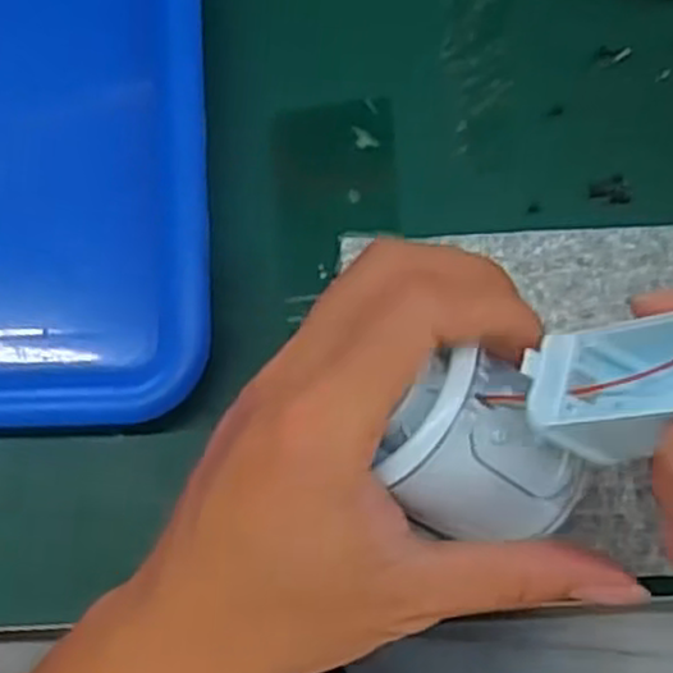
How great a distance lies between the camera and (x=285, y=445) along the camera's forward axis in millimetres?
229

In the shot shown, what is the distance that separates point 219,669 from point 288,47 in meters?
0.23

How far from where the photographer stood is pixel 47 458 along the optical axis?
339 mm

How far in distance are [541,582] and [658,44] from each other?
223 millimetres

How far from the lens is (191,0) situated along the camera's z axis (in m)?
0.34

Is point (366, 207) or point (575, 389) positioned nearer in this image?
point (575, 389)

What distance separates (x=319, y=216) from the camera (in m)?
0.35

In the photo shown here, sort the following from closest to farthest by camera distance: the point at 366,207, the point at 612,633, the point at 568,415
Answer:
the point at 568,415 < the point at 366,207 < the point at 612,633

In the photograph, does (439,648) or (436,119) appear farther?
(439,648)

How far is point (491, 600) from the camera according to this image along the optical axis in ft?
0.78

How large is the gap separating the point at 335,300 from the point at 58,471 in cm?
14.9

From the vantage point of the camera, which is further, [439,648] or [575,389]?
[439,648]

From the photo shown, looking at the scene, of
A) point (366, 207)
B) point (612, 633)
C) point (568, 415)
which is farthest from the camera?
point (612, 633)

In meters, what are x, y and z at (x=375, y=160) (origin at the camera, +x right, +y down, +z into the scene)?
(0.014, -0.064, 0.356)

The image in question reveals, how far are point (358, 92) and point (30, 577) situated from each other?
8.60 inches

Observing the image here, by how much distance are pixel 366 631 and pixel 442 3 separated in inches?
9.38

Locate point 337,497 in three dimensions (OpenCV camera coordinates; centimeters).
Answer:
(0.0, 4.0, 22.9)

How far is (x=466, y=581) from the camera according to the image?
0.24m

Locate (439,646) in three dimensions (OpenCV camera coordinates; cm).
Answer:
(5.2, 15.8, 46.4)

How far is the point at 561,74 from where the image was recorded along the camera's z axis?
36.3 cm

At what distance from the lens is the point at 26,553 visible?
13.37 inches

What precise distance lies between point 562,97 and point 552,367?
6.36 inches

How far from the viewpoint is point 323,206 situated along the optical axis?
1.160ft
